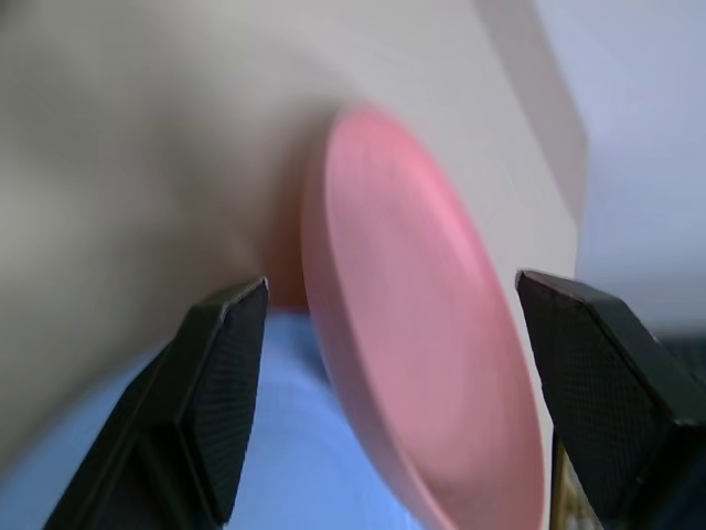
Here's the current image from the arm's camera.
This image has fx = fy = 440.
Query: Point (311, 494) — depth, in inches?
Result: Looks like 7.0 inches.
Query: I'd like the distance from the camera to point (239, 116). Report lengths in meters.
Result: 0.185 meters from the camera.
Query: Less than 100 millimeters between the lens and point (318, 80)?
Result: No.
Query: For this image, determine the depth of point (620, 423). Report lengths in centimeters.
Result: Roughly 6.5 centimeters from the viewpoint.
